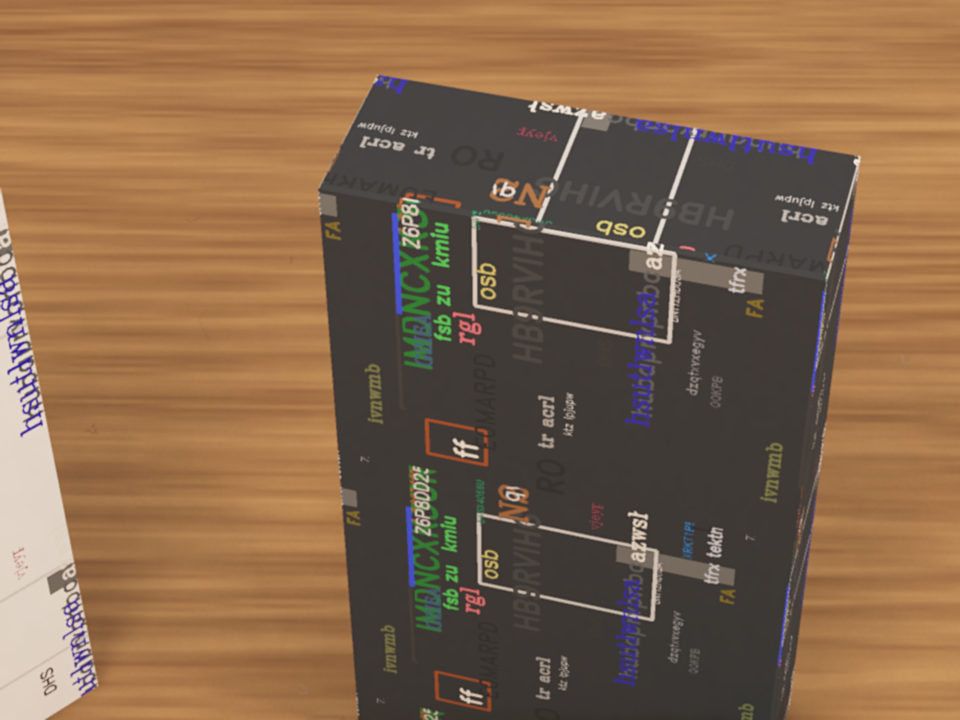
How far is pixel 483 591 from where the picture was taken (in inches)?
19.57

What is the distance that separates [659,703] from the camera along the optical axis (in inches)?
19.92

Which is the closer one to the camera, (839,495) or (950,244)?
(839,495)

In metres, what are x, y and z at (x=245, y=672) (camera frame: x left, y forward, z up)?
(0.055, 0.559, -0.073)

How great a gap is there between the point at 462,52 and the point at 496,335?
0.299 meters

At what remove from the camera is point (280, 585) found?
0.578 meters

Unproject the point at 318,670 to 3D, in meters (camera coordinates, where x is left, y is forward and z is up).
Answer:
(0.038, 0.559, -0.073)

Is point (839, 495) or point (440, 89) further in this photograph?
point (839, 495)

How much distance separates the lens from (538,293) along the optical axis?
434 mm

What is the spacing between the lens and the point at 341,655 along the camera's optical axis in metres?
0.562

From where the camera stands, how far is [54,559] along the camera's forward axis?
520 millimetres

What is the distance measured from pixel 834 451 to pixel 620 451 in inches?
6.46

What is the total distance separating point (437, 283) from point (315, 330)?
0.675ft

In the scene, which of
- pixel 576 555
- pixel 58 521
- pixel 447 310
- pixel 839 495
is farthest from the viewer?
pixel 839 495

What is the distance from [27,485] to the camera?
0.501 meters

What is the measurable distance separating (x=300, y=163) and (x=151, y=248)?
0.054 metres

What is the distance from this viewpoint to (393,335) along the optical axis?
45.2 centimetres
